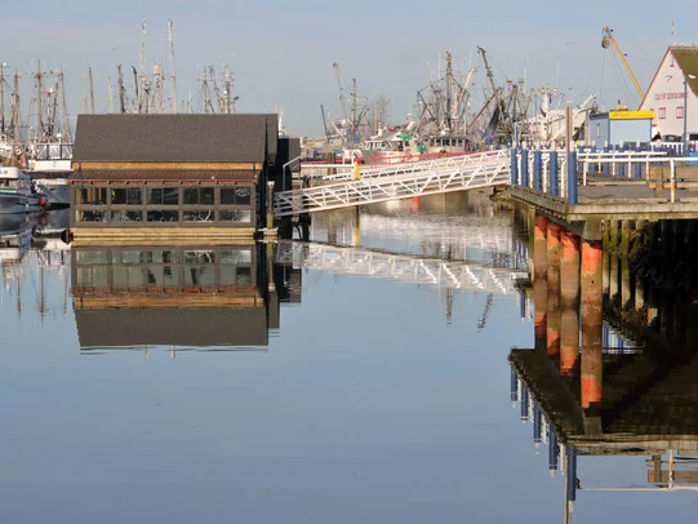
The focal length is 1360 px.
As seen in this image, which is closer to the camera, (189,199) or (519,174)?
(519,174)

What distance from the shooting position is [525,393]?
26121 mm

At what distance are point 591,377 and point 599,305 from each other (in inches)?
54.0

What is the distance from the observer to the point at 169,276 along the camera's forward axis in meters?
47.8

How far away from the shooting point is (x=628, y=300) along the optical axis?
40.0 m

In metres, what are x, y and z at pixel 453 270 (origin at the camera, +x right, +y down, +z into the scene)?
(4.00, 0.32, 52.08)

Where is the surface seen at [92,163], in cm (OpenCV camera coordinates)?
(-1198, -461, 6367)

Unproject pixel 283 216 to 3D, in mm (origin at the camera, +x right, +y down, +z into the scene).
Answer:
(-3522, -2452, 72918)

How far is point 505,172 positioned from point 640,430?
1997 inches

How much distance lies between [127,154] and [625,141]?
82.1ft

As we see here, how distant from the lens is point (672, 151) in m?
50.5

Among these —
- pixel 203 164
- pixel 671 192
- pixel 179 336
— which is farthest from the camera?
pixel 203 164

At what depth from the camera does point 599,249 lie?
83.5ft

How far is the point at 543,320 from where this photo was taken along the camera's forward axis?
35759mm

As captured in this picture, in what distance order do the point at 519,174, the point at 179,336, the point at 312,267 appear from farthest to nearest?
the point at 312,267 → the point at 519,174 → the point at 179,336

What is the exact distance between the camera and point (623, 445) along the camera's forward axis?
70.4 ft

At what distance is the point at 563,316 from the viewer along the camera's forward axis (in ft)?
101

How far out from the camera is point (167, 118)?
67102 millimetres

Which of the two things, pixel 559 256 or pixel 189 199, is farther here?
pixel 189 199

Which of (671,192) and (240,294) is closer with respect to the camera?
(671,192)

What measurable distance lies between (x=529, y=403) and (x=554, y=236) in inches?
433

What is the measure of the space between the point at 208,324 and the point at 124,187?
2618cm

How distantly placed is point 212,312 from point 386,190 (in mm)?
34100
